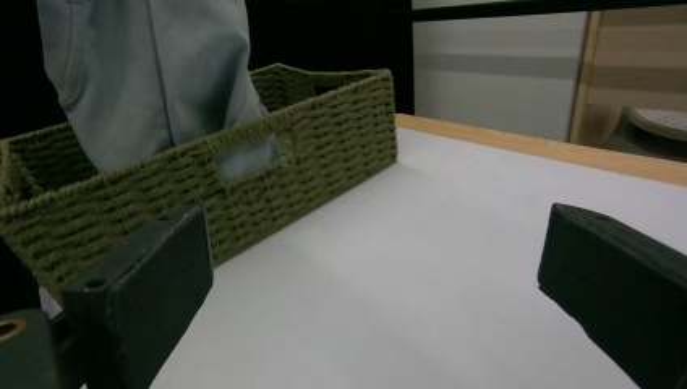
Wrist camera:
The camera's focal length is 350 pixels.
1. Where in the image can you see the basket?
(243, 187)
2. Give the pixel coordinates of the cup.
No cup in view
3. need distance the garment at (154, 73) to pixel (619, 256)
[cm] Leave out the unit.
33.7
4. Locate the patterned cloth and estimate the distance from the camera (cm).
Not visible
